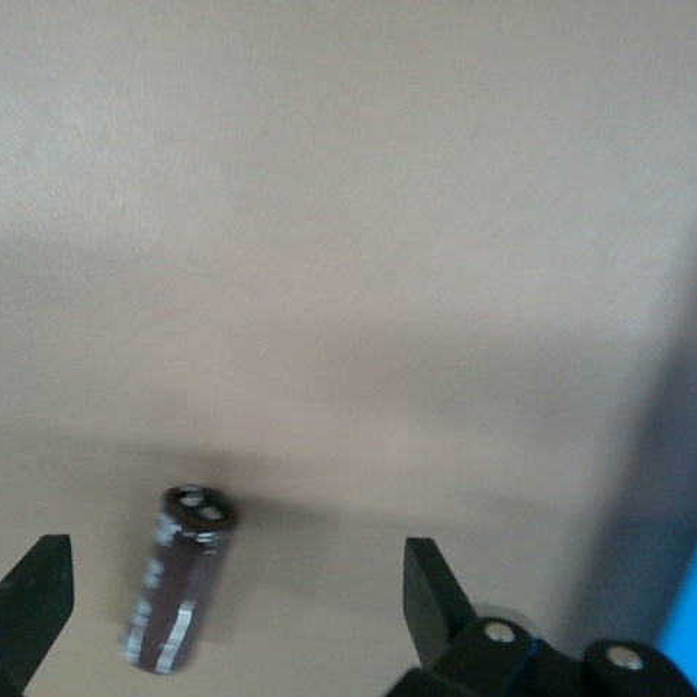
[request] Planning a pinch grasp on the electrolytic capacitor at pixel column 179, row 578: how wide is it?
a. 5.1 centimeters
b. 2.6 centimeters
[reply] b. 2.6 centimeters
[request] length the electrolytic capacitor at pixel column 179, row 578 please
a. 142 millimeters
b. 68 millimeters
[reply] b. 68 millimeters
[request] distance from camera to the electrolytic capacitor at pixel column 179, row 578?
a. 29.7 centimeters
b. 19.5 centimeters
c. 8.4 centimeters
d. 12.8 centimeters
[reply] b. 19.5 centimeters
